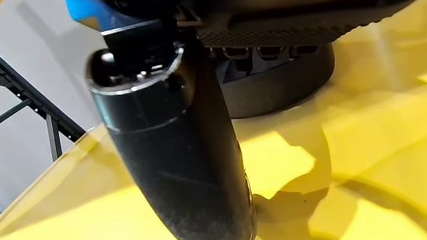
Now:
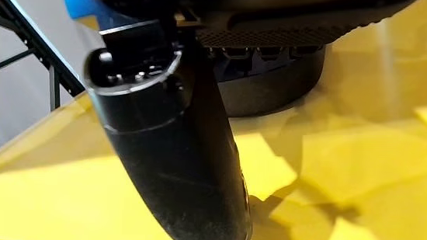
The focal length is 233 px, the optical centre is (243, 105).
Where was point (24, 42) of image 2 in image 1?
[17, 95]
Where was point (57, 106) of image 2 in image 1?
[59, 155]
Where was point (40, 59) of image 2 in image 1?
[35, 109]
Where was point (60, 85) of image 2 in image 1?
[60, 133]
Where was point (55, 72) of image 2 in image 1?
[52, 120]
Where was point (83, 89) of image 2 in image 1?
[83, 133]
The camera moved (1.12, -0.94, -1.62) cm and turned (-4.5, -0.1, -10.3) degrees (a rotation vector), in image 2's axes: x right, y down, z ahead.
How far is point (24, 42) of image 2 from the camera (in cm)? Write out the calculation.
In image 1: (17, 95)
Lens distortion: small
Corrected for the turn = (17, 95) rotated by (4.5, 0.1, 10.3) degrees = (22, 36)
Parallax in y = 36 - 42 = -6 px, too small to triangulate
Estimated depth: about 62.9 cm
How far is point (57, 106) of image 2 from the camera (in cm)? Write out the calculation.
In image 1: (59, 155)
Lens distortion: small
Corrected for the turn = (59, 155) rotated by (4.5, 0.1, 10.3) degrees = (57, 103)
Parallax in y = 103 - 106 = -3 px, too small to triangulate
Estimated depth: about 66.2 cm
